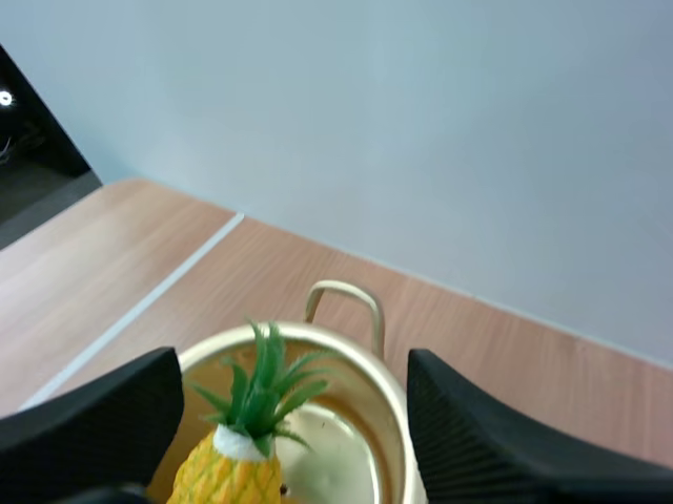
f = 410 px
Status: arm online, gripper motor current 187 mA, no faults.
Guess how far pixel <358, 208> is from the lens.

Roughly 35.7cm

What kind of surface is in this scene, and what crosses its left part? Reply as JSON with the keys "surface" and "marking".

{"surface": "light brown wood-look surface", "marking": "pale straight line"}

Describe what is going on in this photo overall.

Two black gripper fingers reach in from the lower edge, on either side of a toy-like pineapple with green leaves. The pineapple is in or in front of a round gold pot with a loop handle. Behind it are a wood-look surface and a plain pale wall or panel.

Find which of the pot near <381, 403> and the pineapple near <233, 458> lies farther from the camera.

The pot

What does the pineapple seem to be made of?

Probably plastic or foam.

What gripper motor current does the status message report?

The reported gripper motor current is 187 mA.

